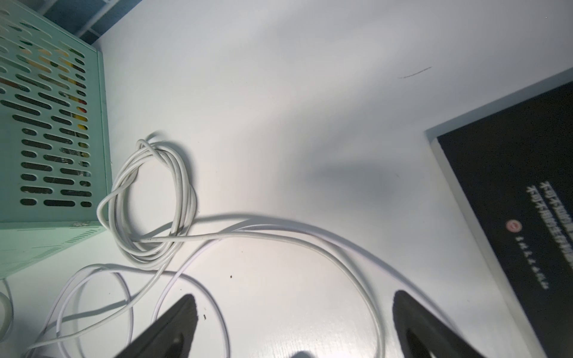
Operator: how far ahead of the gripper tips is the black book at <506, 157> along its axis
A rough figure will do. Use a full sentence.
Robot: Only counting the approach direction, the black book at <506, 157> is forward of the fingertip plane by 0.05 meters.
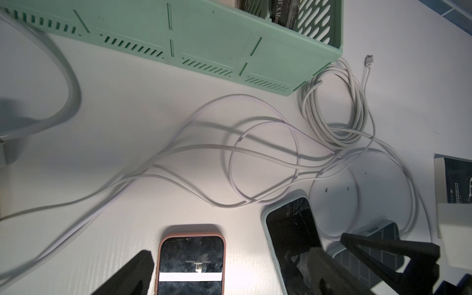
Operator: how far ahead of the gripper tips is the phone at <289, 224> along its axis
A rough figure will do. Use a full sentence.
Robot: Only counting the approach direction, the phone at <289, 224> is forward of the fingertip plane by 0.09 meters.
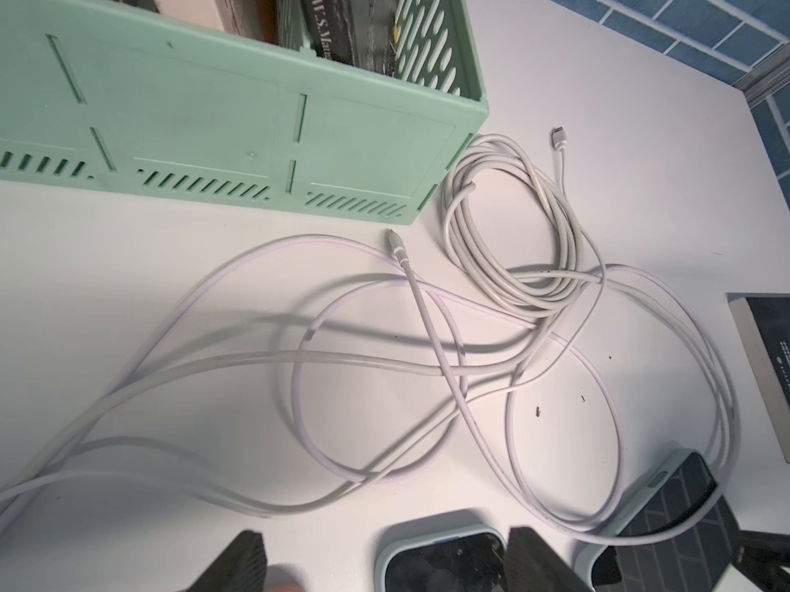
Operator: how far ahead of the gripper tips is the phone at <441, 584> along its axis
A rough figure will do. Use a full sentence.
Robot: Only counting the approach direction, the phone at <441, 584> is forward of the fingertip plane by 0.04 meters.
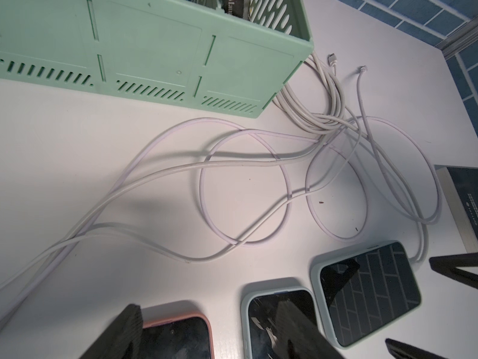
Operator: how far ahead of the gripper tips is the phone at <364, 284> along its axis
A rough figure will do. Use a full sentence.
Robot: Only counting the approach direction, the phone at <364, 284> is forward of the fingertip plane by 0.09 meters.
